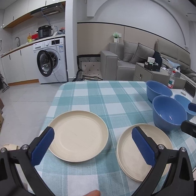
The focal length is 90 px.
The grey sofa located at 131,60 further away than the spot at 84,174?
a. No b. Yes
b
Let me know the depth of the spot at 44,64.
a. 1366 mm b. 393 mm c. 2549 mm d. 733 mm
a
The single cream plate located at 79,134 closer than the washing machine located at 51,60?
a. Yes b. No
a
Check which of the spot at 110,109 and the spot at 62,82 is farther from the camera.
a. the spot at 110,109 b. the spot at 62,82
b
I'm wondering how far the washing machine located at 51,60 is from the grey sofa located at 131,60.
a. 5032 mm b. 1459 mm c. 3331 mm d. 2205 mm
b
